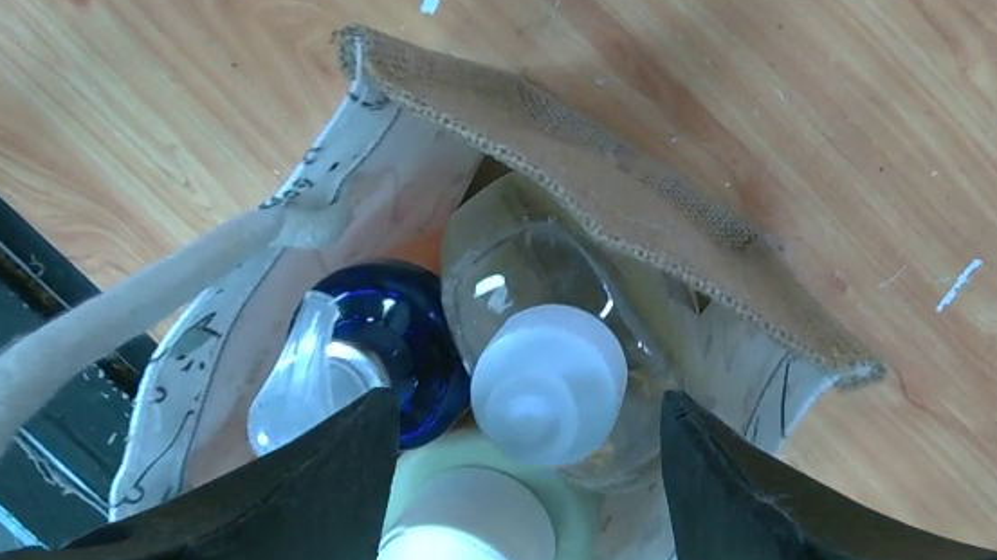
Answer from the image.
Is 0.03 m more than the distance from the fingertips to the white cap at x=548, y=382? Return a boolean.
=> true
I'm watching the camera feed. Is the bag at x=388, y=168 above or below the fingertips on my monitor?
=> above
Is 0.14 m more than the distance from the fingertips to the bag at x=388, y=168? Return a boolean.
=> true
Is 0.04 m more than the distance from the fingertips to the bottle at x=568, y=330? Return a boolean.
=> true
